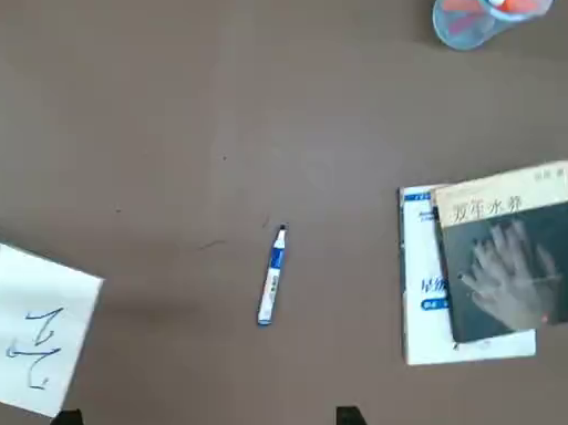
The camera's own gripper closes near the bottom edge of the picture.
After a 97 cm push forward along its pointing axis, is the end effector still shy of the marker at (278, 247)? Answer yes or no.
no
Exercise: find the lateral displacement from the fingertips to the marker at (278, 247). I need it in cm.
6.1 cm to the right
